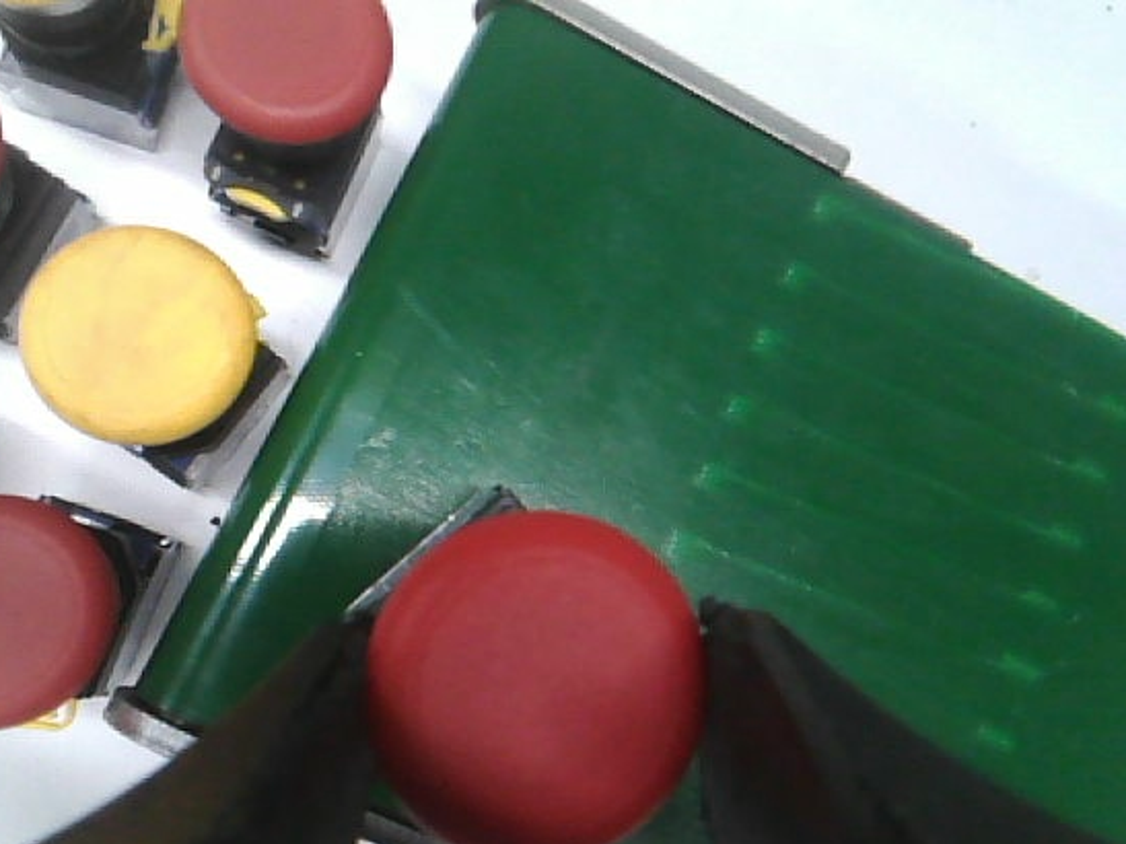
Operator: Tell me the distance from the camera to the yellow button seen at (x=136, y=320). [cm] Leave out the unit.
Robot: 17.3
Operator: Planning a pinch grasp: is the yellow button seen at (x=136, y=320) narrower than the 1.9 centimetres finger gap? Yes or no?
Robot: No
